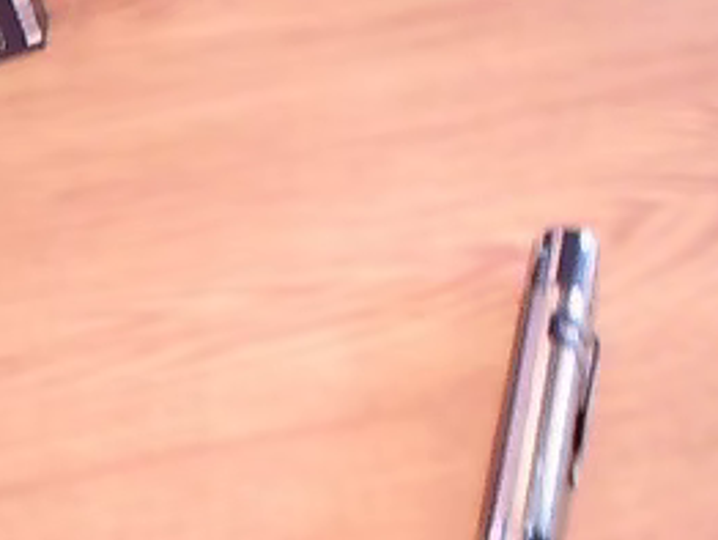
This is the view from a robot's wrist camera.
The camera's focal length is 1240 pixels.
In this image, the depth of the laser pointer at (538, 439) is roughly 25.7 cm.
From the look of it, the spot at (330, 182) is 35.5 cm from the camera.
In this image, the depth of the spot at (357, 423) is roughly 28.5 cm.
